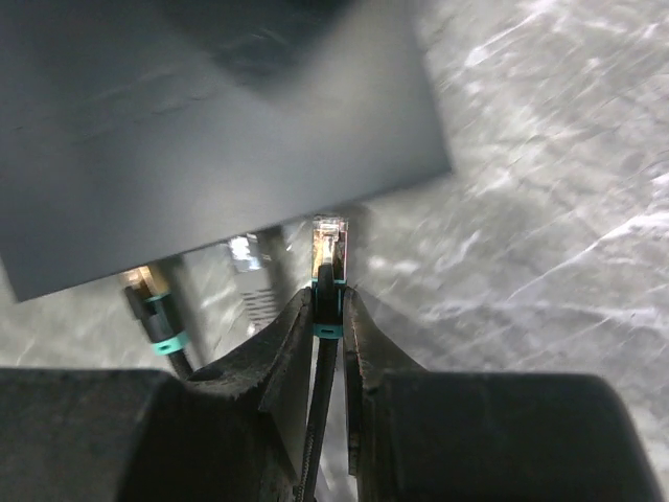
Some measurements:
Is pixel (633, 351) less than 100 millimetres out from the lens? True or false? False
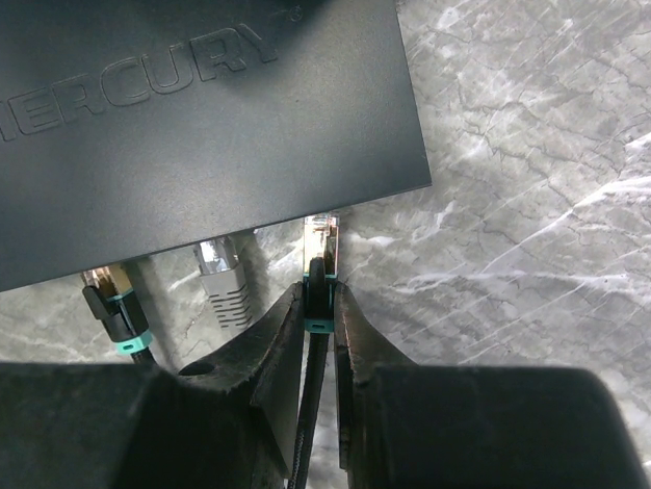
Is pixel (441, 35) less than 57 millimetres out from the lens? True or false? False
